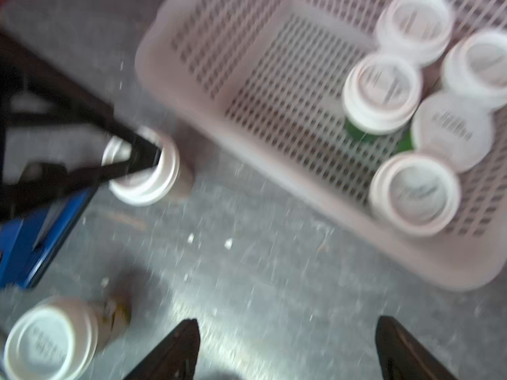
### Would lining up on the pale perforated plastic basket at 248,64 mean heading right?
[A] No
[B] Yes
[A] No

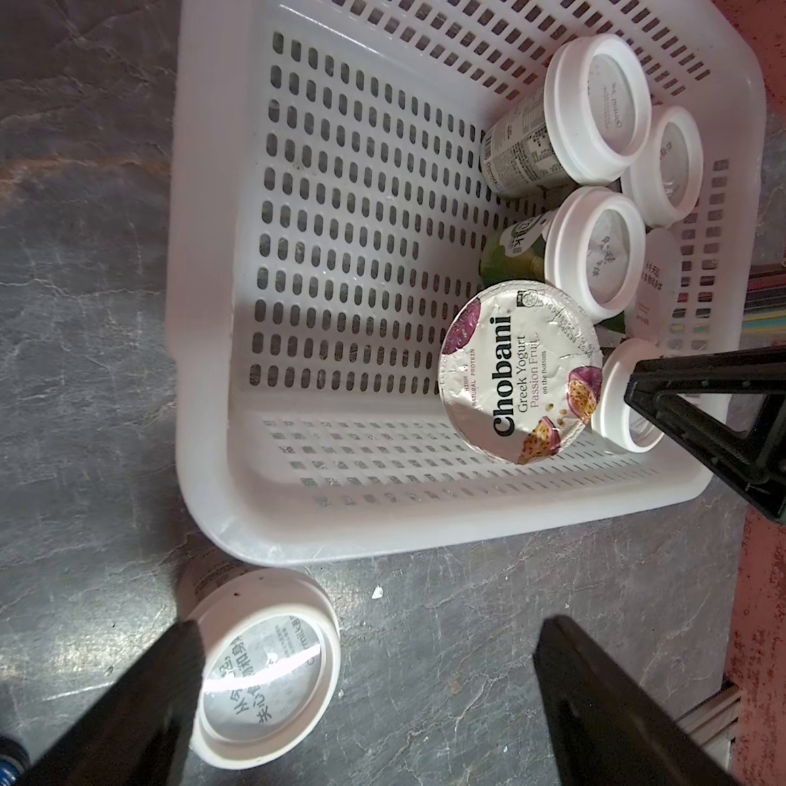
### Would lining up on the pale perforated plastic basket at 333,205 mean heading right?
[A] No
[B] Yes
[A] No

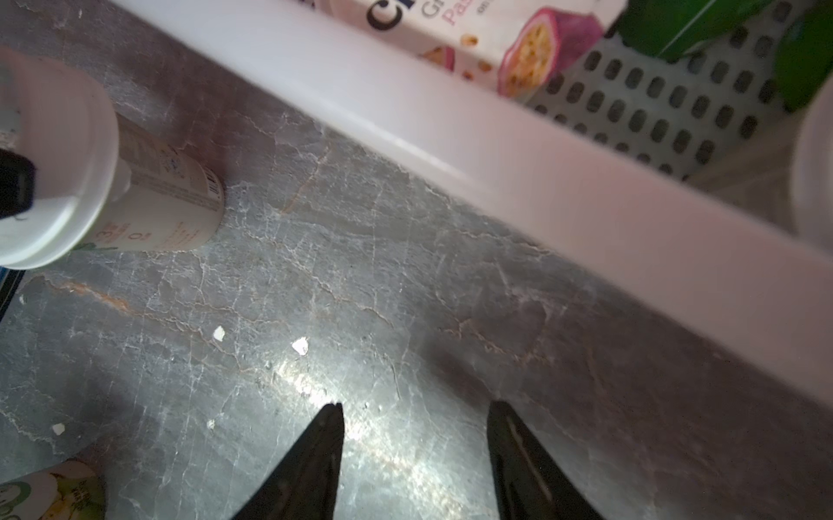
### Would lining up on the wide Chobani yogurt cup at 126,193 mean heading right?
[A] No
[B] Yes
[A] No

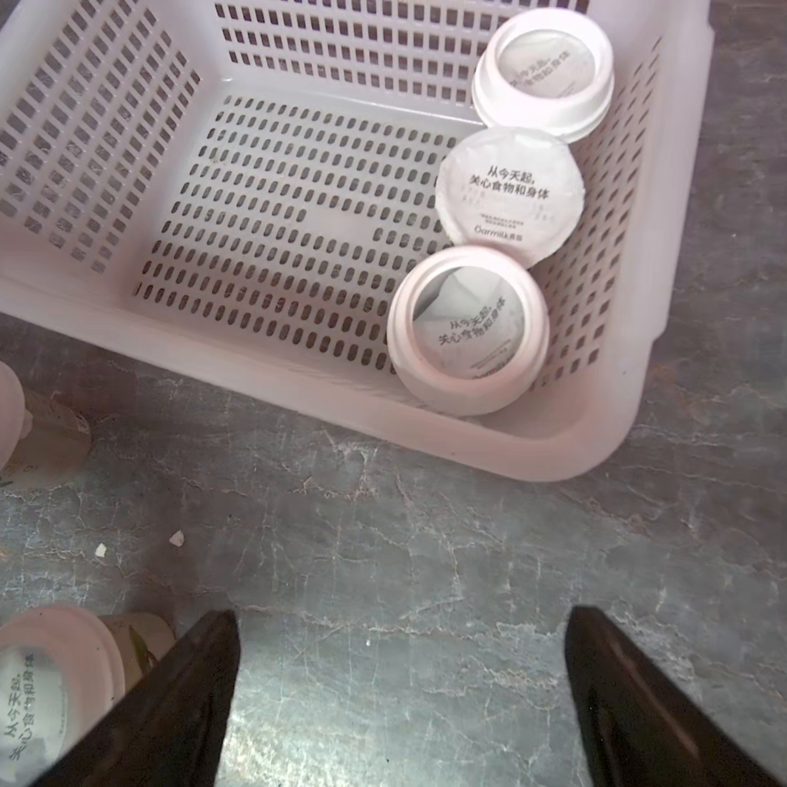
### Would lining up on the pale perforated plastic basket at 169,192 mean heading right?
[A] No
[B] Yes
[A] No

